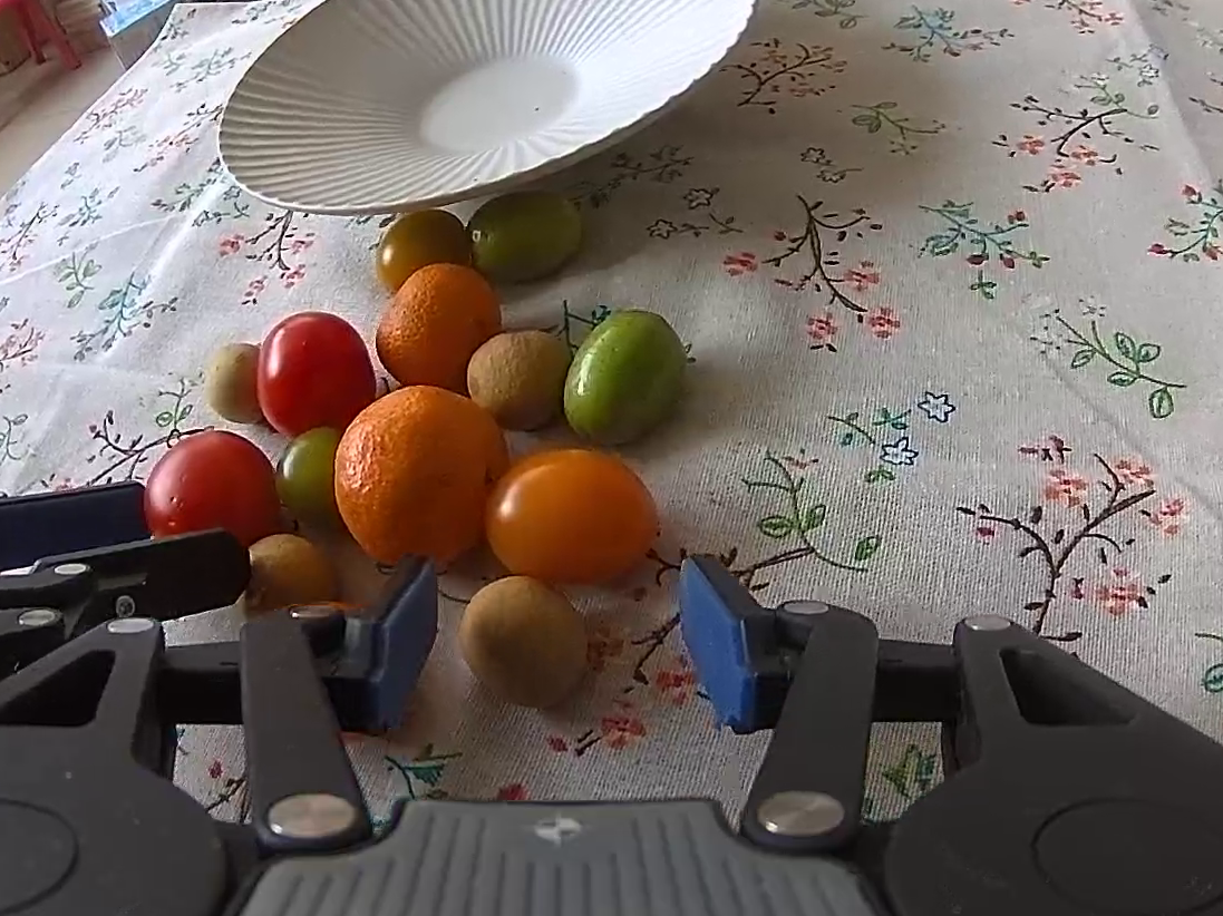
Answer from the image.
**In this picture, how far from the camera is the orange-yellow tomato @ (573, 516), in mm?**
174mm.

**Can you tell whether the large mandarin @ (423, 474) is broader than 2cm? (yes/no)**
Yes.

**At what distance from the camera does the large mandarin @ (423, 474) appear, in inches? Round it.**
7in.

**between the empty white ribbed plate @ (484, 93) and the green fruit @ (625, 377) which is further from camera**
The empty white ribbed plate.

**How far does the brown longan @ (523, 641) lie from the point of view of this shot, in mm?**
162mm.

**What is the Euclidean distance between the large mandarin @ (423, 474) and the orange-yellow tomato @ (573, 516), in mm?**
34mm.

